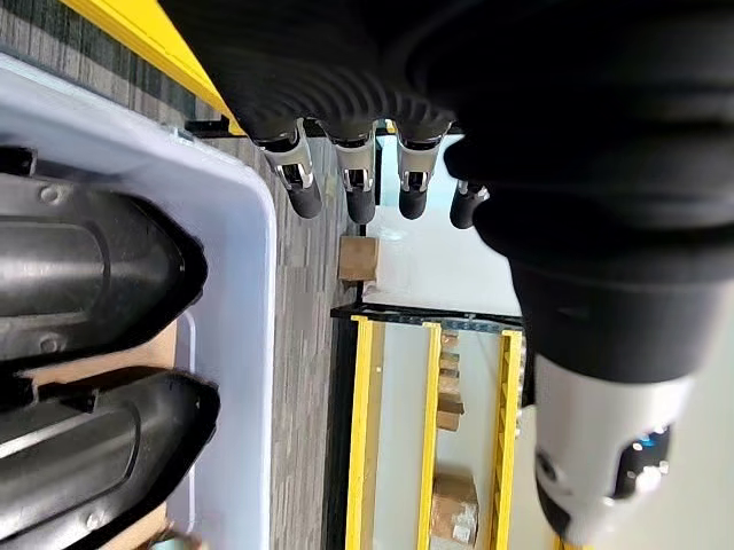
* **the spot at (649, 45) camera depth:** 3.9 cm.
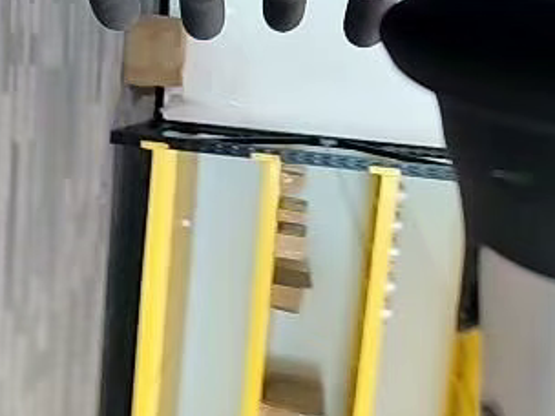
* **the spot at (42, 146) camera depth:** 110.7 cm.
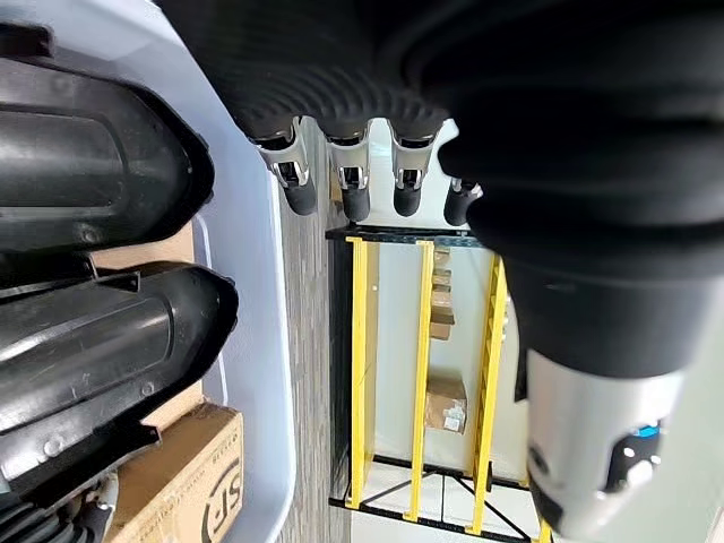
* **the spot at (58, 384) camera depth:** 22.2 cm.
